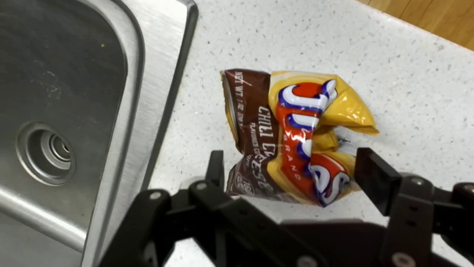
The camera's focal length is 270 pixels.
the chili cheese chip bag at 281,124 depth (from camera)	161 mm
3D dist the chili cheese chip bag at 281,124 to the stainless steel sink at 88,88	345 mm
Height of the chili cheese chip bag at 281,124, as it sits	67 mm
